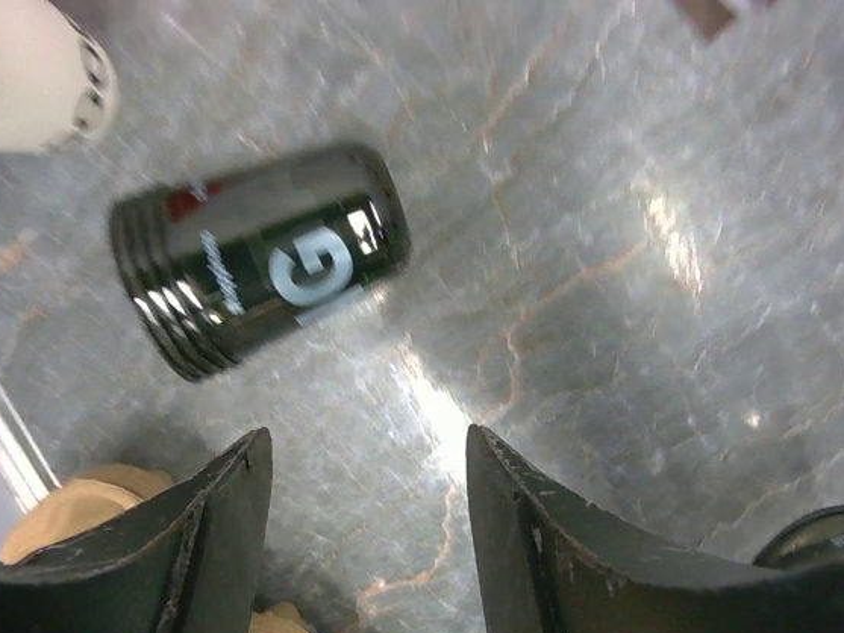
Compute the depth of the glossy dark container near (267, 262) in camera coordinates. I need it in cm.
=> Approx. 23.3 centimeters
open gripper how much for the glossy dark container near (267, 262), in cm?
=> Approx. 6.7 centimeters
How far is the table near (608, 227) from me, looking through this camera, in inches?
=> Approx. 11.3 inches
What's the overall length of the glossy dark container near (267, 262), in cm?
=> Approx. 11.5 centimeters
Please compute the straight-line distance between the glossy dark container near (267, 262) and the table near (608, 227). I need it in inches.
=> Approx. 6.5 inches
